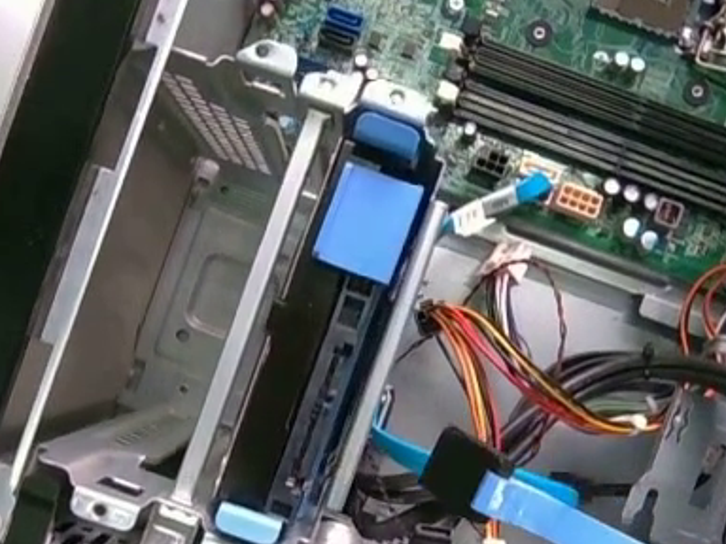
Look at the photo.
Query: The disk located at 320,395 closer than the spot at pixel 528,16? True or false?
Result: true
Query: Depth reading at the spot at pixel 390,135?
Result: 188 mm
Query: Quick one: depth of the metal drive cage located at 131,318?
Result: 306 mm
Query: Now find how far the metal drive cage located at 131,318 is from the disk located at 320,395.
Result: 142 mm
Query: Estimate the real-world distance between the spot at pixel 44,203 and the spot at pixel 112,303.
Result: 105 mm
Query: How far into the scene is the spot at pixel 44,203, counting from the camera?
Result: 175 mm
Query: How far away from the viewer does the spot at pixel 112,303 sit?
Result: 274 mm
Query: Estimate depth: the spot at pixel 592,305.
Result: 341 mm
